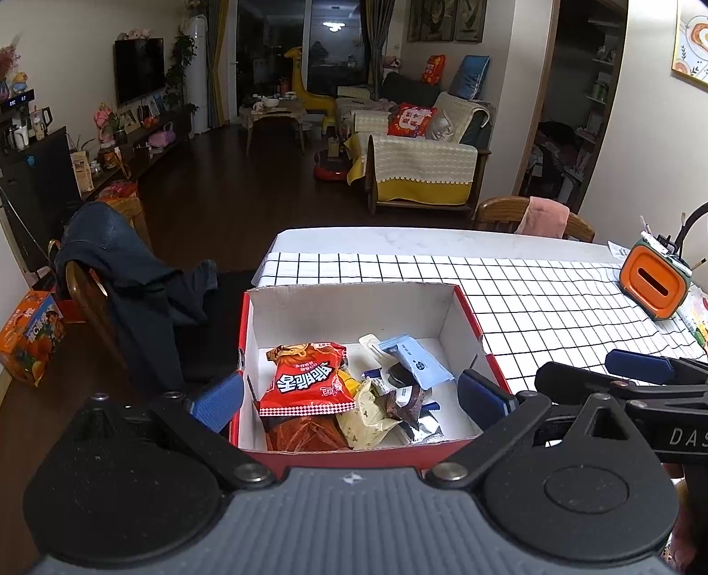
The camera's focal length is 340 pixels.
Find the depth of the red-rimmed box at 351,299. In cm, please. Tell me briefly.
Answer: Looks like 44 centimeters.
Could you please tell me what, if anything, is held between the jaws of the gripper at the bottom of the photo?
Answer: Nothing that can be seen.
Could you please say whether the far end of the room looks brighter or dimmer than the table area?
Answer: Dimmer than the table area.
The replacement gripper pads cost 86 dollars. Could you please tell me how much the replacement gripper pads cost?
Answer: The replacement gripper pads cost 86 dollars.
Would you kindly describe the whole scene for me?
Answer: The photo looks across a table into a home's living area with a dark floor, a television on the wall and a draped sofa. Robot gripper parts fill the lower part of the view, and items can be seen on the table, including an open container of packets. A dark garment hangs over a wooden chair on the left.
